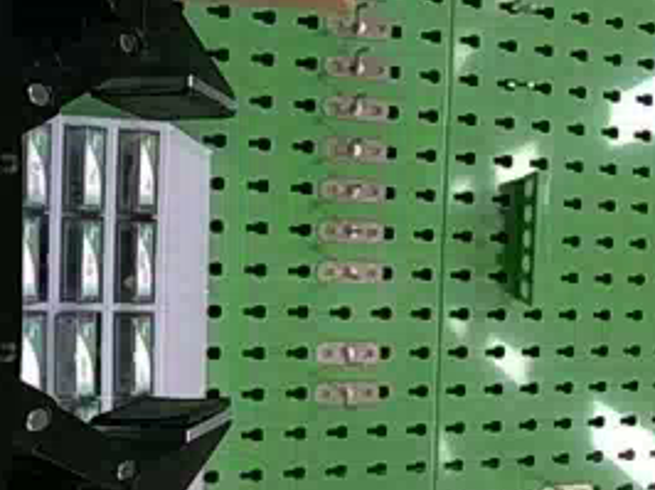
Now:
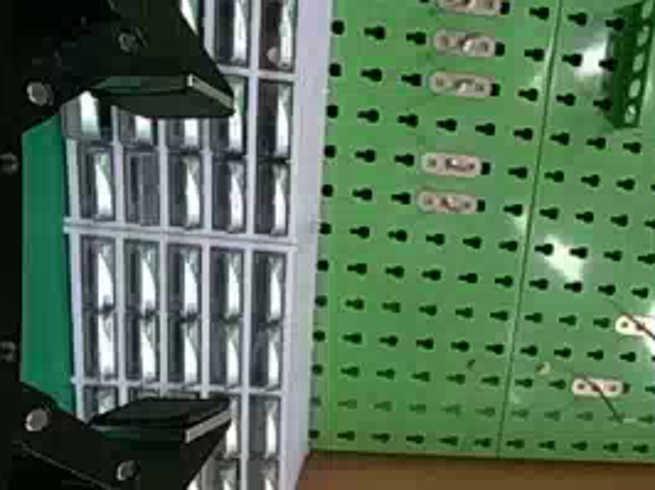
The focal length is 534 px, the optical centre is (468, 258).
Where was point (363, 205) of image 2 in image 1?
[255, 406]
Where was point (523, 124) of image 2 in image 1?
[420, 304]
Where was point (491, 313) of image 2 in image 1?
out of view
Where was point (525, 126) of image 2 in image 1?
[422, 306]
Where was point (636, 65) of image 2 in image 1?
[525, 240]
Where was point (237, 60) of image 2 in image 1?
[87, 296]
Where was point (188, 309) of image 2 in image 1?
out of view
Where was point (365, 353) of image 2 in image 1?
out of view
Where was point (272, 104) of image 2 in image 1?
[129, 338]
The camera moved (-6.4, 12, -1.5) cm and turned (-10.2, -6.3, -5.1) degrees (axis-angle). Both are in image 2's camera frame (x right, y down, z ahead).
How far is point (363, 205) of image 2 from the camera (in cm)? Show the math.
In image 1: (255, 406)
Lens distortion: small
Corrected for the turn = (255, 406) rotated by (10.2, 6.3, 5.1) degrees = (318, 288)
Shift in y = 288 - 205 = 83 px
Pixels from centre = 288 - 258 = 30 px
Depth = (focal length × move down - pixels from centre × move ahead) / shift = (534 × 12 - 30 × (-1.5)) / 83 = (6408 - (-45)) / 83 = 6453 / 83 = 77.7 cm
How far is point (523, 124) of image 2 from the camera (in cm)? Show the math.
In image 1: (420, 304)
Lens distortion: small
Corrected for the turn = (420, 304) rotated by (10.2, 6.3, 5.1) degrees = (479, 207)
Shift in y = 207 - 124 = 83 px
Pixels from centre = 207 - 258 = -51 px
Depth = (focal length × move down - pixels from centre × move ahead) / shift = (534 × 12 - (-51) × (-1.5)) / 83 = (6408 - 76.5) / 83 = 6331.5 / 83 = 76.3 cm
